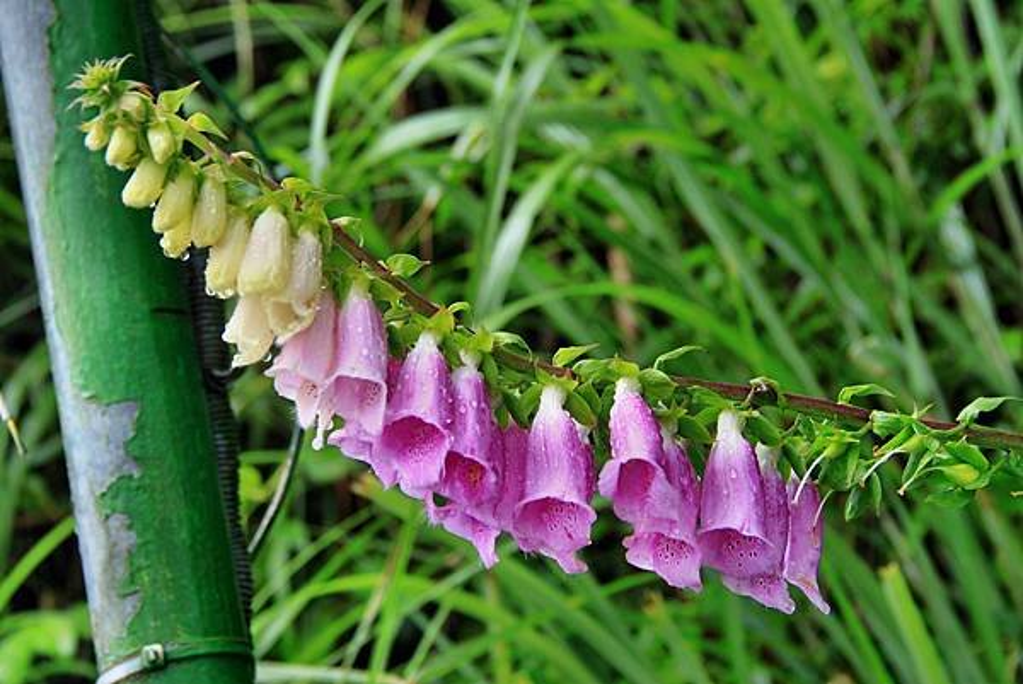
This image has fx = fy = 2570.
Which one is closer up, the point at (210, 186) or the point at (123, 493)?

the point at (210, 186)

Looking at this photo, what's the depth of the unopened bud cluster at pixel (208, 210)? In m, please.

0.726 m

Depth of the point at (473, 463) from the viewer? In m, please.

0.747 m

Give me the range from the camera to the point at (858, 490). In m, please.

0.780 m

